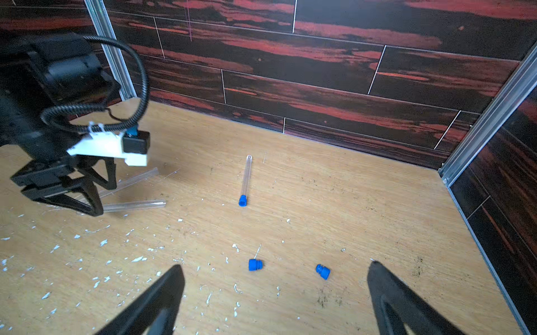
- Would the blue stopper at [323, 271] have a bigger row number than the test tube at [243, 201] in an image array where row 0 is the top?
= yes
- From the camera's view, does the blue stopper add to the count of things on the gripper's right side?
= yes
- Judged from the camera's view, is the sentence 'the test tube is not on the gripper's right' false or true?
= true
